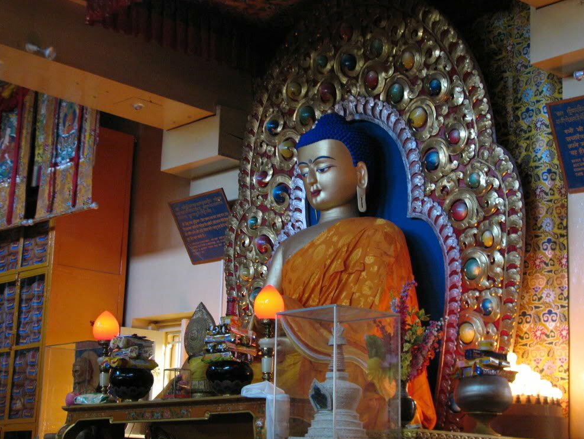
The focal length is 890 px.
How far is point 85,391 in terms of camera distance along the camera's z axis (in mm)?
4636

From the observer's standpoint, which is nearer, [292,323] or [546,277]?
[292,323]

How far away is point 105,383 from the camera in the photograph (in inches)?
171

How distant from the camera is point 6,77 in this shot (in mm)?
5603

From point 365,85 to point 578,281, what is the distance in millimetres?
1724

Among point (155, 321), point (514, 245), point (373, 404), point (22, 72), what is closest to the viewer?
point (373, 404)

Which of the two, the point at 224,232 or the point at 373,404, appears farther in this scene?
the point at 224,232

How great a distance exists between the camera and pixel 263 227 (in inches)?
220

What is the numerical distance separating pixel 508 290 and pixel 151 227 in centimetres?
369

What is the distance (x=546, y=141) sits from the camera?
461cm

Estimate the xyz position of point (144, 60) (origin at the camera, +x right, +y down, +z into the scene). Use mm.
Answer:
(-961, -1030, 5816)

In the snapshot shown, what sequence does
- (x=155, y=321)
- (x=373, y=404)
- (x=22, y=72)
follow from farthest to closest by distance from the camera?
1. (x=155, y=321)
2. (x=22, y=72)
3. (x=373, y=404)

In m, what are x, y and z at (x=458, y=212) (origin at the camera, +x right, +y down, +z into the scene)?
(0.86, -0.03, 4.61)

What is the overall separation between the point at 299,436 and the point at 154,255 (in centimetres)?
413

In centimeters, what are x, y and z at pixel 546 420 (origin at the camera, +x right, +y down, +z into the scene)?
(116, 91, 405)

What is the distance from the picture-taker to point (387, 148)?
517cm

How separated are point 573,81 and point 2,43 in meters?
3.18

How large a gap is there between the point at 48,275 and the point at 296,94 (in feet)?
8.79

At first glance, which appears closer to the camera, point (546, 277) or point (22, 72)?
point (546, 277)

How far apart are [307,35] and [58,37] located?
152 cm

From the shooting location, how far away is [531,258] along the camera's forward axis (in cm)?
447

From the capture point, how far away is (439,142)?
15.7 feet

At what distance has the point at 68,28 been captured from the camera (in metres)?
5.45
